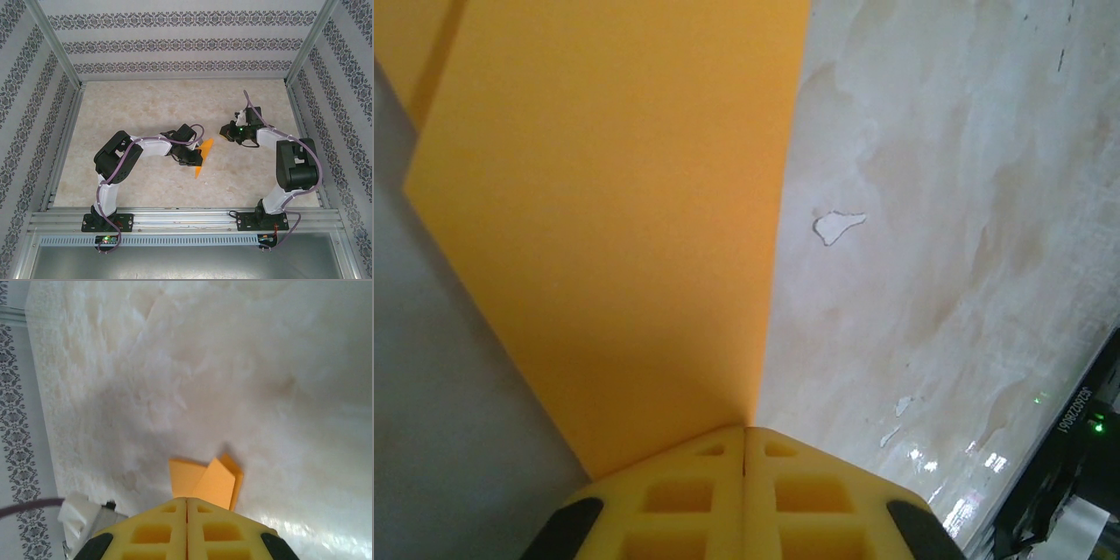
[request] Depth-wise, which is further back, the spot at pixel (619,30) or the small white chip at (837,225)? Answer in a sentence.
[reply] The more distant is the small white chip at (837,225).
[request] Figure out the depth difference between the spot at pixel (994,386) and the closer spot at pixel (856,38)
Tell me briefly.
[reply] Looks like 0.107 m.
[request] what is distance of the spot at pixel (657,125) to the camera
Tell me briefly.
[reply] 0.062 m or so.
